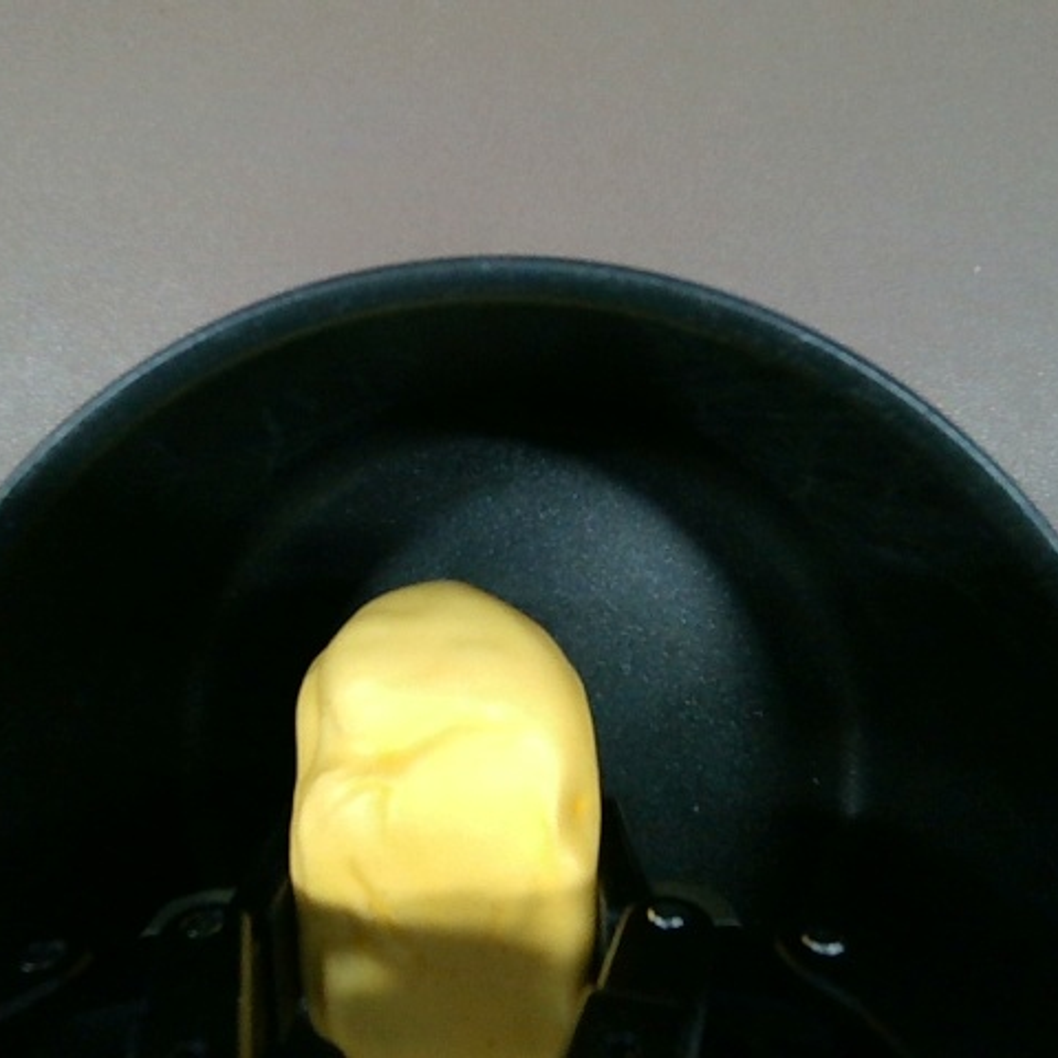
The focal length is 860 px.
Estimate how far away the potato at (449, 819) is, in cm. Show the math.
Real span ≈ 4.7 cm
Edge pixels: (292, 819), (600, 819)
Span in pixels = 600 - 292 = 308 px
Distance from the camera = focal length × real span / span in pixels = 860 × 4.7 / 308 = 13.1 cm
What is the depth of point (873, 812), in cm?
17.4
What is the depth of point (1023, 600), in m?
0.11
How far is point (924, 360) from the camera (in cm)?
18.7
